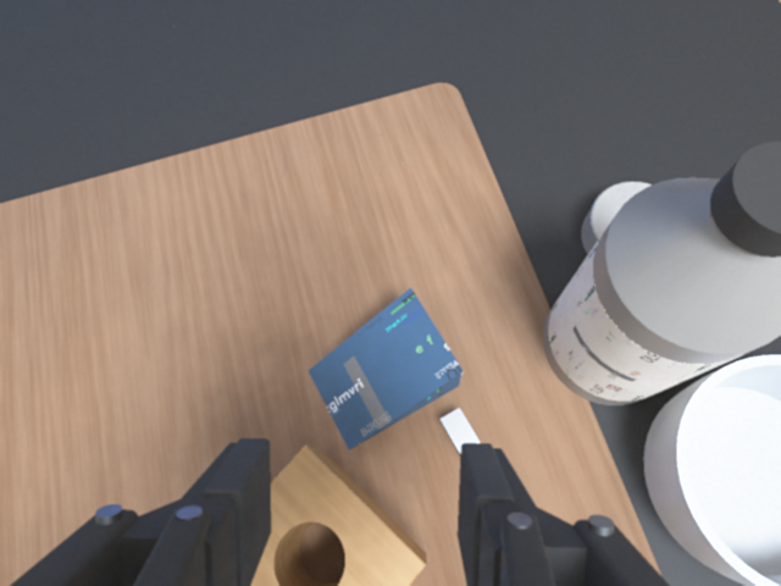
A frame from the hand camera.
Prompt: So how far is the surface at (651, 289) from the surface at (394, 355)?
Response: 13.3 centimeters.

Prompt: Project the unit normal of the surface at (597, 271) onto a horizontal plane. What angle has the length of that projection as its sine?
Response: 90°.

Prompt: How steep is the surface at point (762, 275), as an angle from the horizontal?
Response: 57°.

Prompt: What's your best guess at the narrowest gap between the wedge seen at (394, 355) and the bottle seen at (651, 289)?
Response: 5.1 centimeters.

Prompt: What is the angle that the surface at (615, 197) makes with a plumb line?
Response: 90°.

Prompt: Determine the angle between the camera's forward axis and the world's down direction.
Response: 21°.

